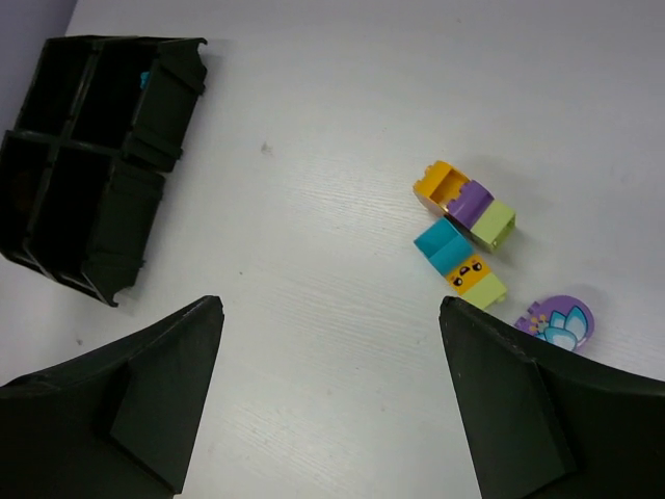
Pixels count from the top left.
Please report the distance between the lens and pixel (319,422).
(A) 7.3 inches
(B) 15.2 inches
(B)
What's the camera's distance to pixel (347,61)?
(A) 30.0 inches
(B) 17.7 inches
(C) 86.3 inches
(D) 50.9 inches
(B)
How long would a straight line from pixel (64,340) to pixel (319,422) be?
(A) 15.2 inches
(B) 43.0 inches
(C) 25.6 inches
(A)
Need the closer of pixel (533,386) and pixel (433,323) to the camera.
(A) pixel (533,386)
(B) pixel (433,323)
(A)
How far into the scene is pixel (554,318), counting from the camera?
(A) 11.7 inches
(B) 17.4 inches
(A)
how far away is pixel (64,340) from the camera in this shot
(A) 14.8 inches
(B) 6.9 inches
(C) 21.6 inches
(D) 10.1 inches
(C)
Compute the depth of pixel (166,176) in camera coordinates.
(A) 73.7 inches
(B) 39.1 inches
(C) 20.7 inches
(C)
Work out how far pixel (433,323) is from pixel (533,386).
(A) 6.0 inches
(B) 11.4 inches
(B)
